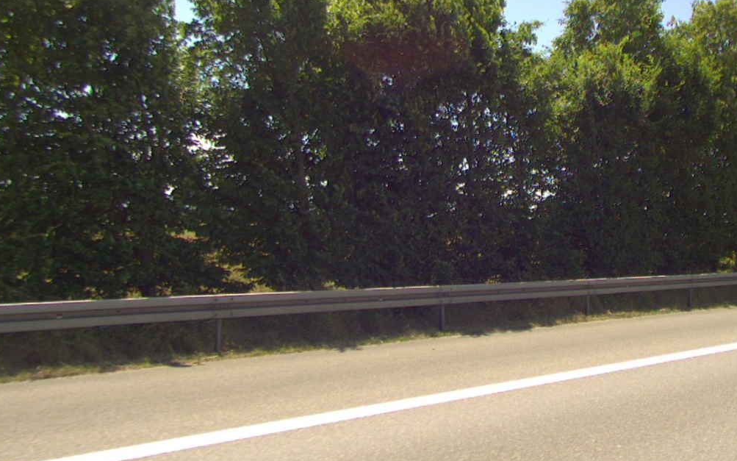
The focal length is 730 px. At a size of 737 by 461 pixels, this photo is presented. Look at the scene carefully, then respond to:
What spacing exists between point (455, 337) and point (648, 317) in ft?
16.0

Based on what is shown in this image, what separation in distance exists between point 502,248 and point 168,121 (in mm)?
8637

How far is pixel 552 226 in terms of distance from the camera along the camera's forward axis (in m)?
17.8

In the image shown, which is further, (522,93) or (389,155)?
(522,93)

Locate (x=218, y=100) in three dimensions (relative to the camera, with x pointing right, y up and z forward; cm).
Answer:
(-264, 223, 1335)

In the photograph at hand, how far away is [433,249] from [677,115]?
965 cm

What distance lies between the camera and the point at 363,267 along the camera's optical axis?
1450 cm

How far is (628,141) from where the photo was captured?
1939 centimetres

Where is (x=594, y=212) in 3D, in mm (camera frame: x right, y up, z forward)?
(5908, 467, 18673)

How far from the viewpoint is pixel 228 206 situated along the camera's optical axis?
13.9m

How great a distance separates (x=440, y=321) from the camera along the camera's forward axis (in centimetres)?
1460

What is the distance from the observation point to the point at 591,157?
18.2m

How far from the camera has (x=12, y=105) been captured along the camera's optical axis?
1215cm

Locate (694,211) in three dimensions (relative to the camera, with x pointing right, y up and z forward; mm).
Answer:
(9761, 547, 21151)

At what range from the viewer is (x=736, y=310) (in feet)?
49.3

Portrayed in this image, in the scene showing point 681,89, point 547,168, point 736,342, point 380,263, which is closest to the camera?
point 736,342

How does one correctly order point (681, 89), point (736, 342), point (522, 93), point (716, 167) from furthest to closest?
1. point (716, 167)
2. point (681, 89)
3. point (522, 93)
4. point (736, 342)

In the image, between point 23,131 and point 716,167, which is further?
point 716,167

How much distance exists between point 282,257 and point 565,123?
28.3 ft

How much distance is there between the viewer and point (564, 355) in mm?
9172

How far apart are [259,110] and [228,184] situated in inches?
71.8

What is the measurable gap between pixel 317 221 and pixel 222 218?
1.76m

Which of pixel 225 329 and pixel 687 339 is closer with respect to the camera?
pixel 687 339
